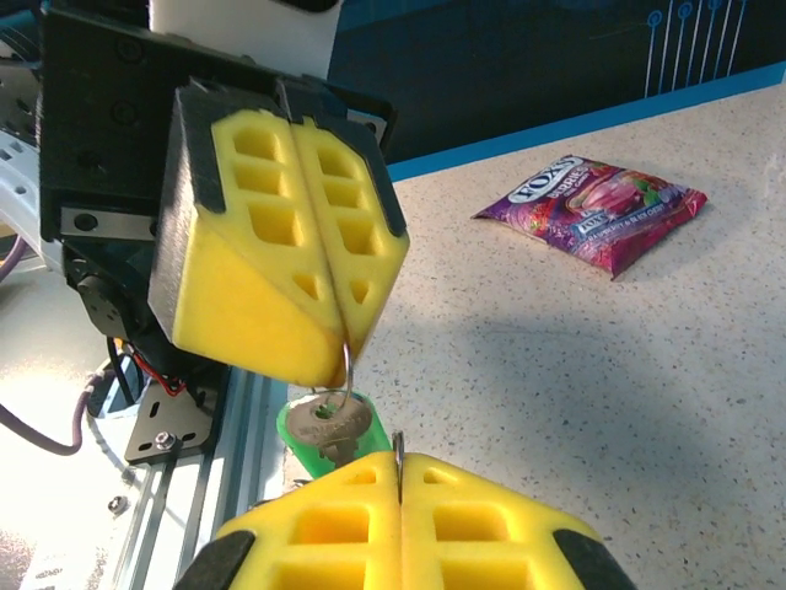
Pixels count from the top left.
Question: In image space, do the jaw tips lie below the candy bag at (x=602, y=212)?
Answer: Yes.

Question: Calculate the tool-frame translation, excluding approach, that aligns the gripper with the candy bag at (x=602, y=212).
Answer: Right: 17.6 centimeters, then down: 4.2 centimeters.

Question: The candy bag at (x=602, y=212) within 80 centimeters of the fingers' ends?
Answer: Yes.

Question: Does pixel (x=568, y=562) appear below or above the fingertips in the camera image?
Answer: Below.

